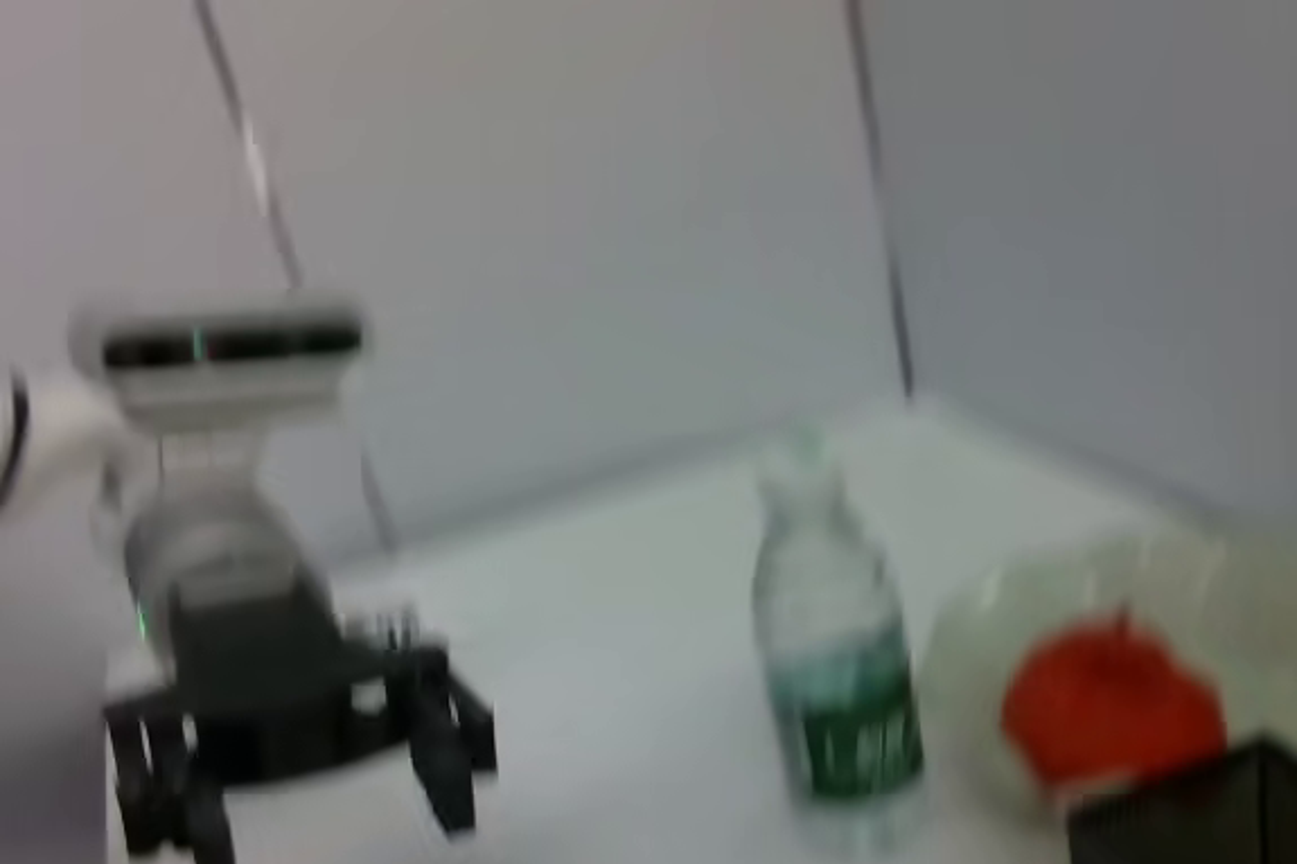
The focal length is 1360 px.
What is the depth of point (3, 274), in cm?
80.8
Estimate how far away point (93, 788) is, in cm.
91.8
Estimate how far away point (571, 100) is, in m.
0.887
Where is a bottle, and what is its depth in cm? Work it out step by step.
Location: (824, 592)
Opposite edges: (798, 441), (865, 841)
Apparent size = √((865 − 798)² + (841 − 441)²) = 406 px
Physical size ≈ 16.8 cm
Depth = focal length × physical size / apparent size = 1360 × 16.8 / 406 = 56.3 cm
